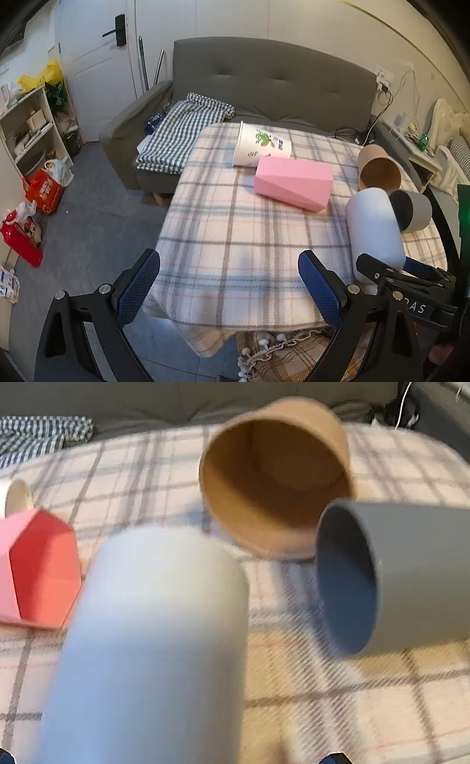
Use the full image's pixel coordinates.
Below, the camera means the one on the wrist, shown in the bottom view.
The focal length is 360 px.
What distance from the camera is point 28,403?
0.766 m

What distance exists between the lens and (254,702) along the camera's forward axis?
155 mm

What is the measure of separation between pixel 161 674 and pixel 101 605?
0.034 m

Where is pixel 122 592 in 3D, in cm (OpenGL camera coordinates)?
(-3.6, -0.6, -11.4)

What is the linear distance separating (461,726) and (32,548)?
9.18 inches

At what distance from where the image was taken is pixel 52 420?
78.6 cm

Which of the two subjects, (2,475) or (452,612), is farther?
(2,475)

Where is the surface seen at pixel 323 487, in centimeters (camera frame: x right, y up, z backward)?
(6.6, 6.5, -25.7)

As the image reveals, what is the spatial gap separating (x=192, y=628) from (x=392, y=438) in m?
0.358

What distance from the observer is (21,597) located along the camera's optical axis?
0.151 m

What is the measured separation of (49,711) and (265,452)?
0.218 metres

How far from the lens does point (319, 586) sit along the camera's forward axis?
19.2 cm

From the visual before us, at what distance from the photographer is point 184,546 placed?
5.00 inches

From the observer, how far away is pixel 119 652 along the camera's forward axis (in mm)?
99

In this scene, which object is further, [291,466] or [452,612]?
[291,466]

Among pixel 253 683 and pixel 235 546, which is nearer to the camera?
pixel 253 683

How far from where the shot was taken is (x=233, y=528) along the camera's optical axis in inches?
8.72
